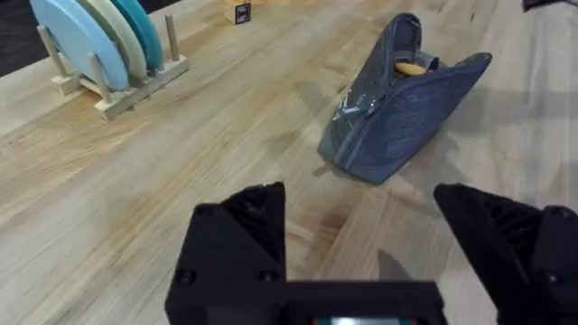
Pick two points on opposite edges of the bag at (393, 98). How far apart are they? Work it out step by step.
Physical span: about 10.8 cm
Endpoints: (356, 77), (440, 126)
Span in the image = sqrt((440 - 356)^2 + (126 - 77)^2) = 97 px
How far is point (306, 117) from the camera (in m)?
0.389
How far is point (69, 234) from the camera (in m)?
0.262
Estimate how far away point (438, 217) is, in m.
0.318
